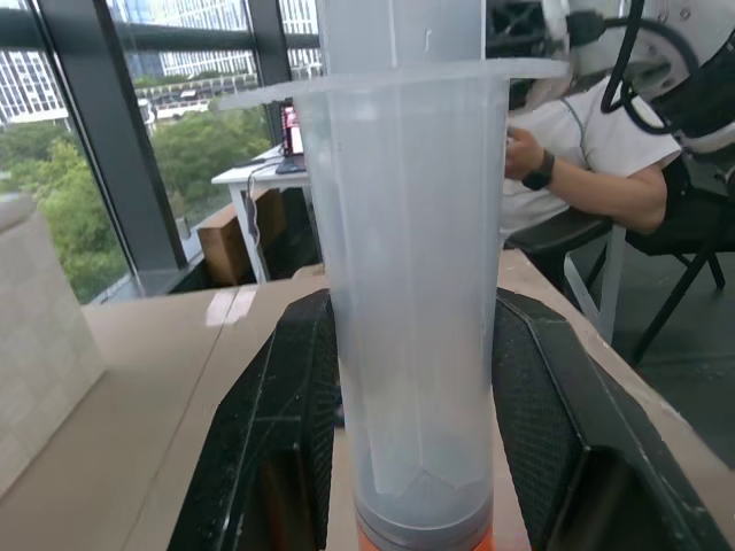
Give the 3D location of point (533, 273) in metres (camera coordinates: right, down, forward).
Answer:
(0.211, -0.004, 0.577)

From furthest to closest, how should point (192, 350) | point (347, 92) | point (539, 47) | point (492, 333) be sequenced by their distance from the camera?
point (192, 350)
point (539, 47)
point (492, 333)
point (347, 92)

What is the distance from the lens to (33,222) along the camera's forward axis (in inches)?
14.94

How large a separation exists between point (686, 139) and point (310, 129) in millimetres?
346

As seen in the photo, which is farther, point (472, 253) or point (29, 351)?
point (29, 351)

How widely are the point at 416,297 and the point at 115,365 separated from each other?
496 mm

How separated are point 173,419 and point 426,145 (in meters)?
0.401

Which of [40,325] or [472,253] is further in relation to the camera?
[40,325]

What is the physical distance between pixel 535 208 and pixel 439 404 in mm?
934

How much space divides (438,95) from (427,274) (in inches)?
1.17

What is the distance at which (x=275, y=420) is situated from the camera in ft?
0.208

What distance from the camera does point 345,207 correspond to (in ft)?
0.262

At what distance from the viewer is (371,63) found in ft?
0.249

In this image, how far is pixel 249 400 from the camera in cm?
6.7

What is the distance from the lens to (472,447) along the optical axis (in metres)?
0.095

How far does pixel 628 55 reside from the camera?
0.864 ft

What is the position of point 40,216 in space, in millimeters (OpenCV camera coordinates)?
(-287, -53, 390)

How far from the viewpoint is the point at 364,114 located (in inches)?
2.84

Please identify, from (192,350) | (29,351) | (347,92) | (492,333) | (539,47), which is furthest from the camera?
(192,350)

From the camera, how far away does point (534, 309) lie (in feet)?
0.273

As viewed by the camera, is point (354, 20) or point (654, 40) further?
point (654, 40)

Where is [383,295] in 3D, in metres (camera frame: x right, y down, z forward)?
(0.003, 0.004, 0.084)

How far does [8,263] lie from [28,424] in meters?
0.127
